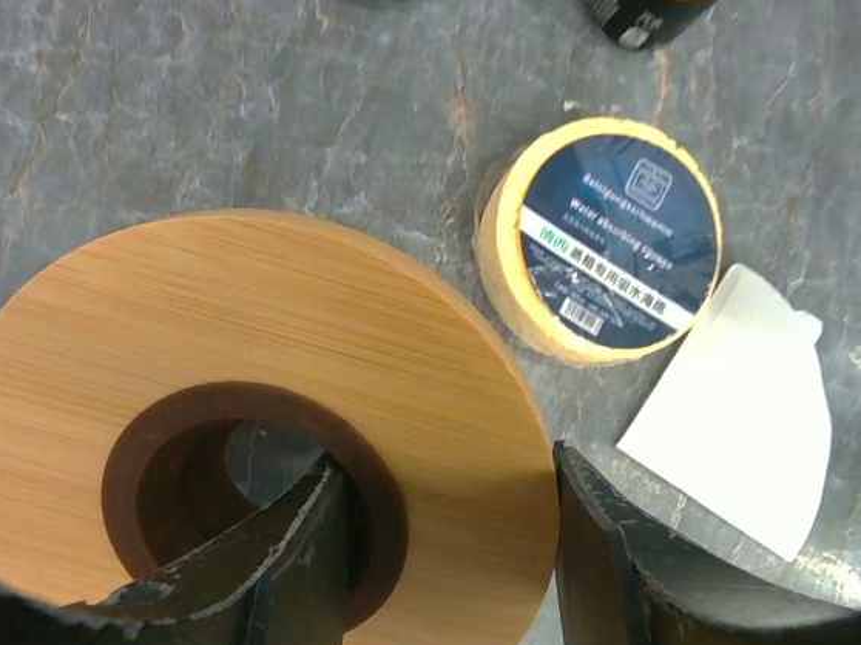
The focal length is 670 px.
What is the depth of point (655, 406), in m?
0.331
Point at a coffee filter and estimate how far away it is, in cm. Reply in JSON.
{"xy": [741, 409], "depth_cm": 34.0}
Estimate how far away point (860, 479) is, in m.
0.364
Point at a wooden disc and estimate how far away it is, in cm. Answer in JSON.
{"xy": [247, 355], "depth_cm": 11.7}
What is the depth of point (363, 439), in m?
0.123
